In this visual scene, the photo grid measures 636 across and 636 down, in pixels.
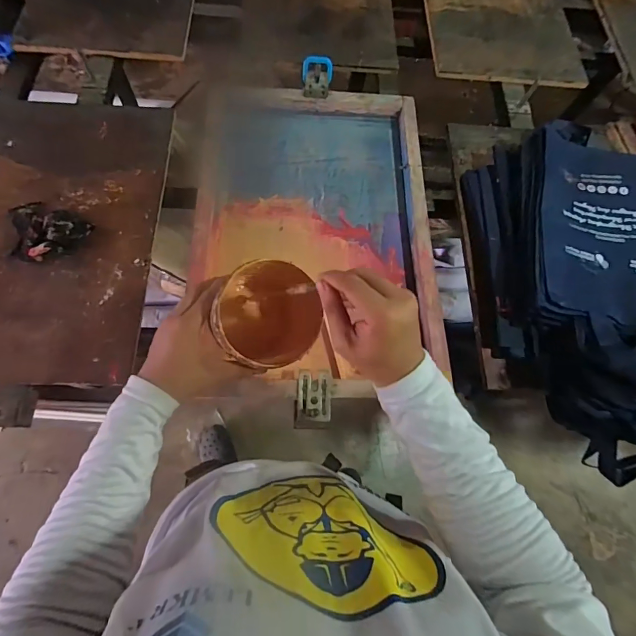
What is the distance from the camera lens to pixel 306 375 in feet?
2.08

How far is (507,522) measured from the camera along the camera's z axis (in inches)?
14.51

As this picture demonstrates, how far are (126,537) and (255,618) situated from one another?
220mm

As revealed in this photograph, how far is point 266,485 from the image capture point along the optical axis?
1.475ft

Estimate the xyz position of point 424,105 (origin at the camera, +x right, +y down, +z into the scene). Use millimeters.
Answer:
(635, -1285, 2201)

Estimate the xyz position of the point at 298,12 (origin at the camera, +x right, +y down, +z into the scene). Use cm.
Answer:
(-5.4, -81.9, 94.8)

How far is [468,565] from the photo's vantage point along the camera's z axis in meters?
0.38

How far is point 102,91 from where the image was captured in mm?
852

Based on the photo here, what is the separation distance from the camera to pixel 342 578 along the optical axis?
30.1cm

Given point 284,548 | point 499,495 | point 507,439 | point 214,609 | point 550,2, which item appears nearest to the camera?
point 214,609

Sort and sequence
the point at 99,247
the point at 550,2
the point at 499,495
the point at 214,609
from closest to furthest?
the point at 214,609 < the point at 499,495 < the point at 99,247 < the point at 550,2

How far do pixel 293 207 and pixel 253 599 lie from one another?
65.5 centimetres

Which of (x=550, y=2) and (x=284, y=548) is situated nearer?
(x=284, y=548)

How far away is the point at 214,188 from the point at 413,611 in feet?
2.29

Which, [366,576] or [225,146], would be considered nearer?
[366,576]

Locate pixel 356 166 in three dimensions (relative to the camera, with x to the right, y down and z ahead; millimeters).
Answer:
(83, -334, 809)

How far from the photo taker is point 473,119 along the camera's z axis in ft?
6.83

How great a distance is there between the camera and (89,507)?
368 millimetres

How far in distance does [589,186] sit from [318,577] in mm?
859

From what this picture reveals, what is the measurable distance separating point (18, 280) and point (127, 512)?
1.756 feet

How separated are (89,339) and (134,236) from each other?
8.17 inches

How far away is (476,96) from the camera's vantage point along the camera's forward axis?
206.4 centimetres

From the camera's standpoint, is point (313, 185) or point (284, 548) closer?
point (284, 548)
